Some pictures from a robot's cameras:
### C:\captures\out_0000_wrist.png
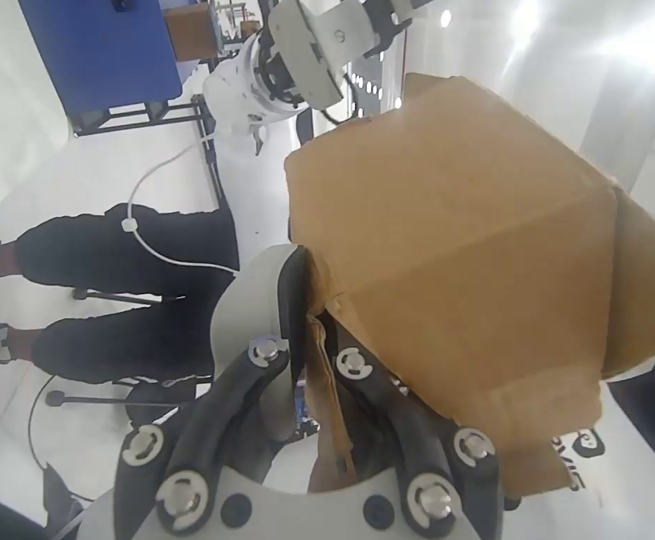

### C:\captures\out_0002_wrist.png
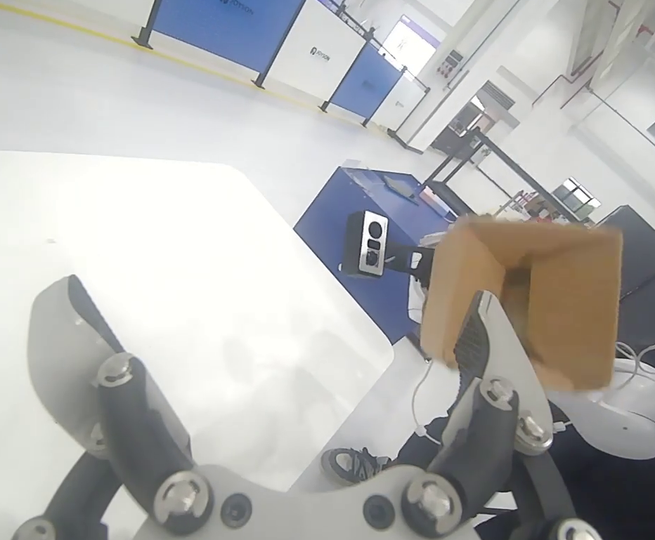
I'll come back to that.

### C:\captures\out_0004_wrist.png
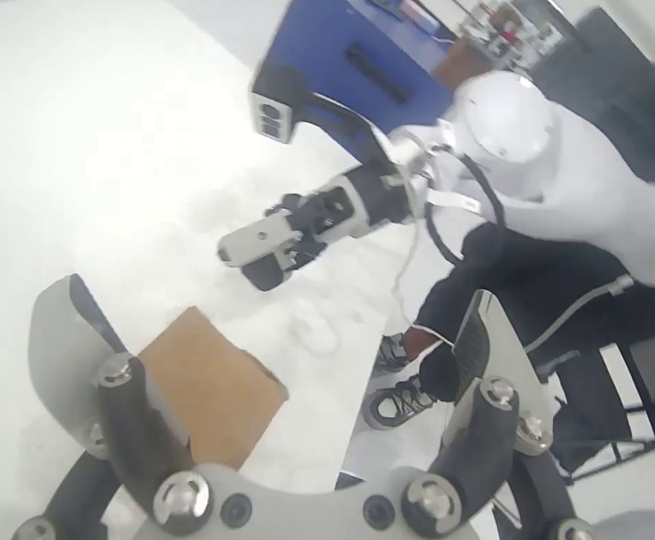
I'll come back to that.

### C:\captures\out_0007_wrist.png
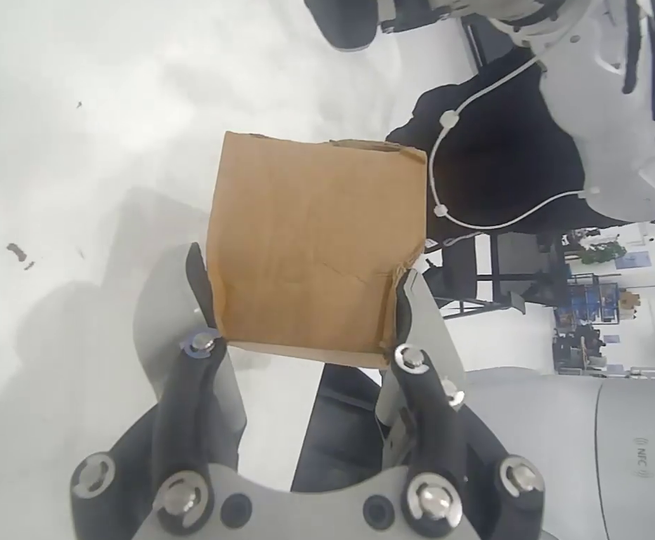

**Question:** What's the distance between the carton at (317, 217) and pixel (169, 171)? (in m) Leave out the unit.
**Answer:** 0.11

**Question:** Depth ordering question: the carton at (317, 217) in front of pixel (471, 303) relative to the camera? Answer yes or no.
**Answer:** Yes.

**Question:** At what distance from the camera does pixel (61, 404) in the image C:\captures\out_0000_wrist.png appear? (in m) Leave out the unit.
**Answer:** 1.21

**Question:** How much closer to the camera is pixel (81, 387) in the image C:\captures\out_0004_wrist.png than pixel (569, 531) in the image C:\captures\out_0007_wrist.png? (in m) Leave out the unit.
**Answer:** 0.27

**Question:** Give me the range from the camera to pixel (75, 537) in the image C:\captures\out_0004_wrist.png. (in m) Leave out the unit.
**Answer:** 0.06

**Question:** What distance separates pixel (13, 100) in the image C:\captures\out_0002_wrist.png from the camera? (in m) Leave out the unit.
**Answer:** 1.49

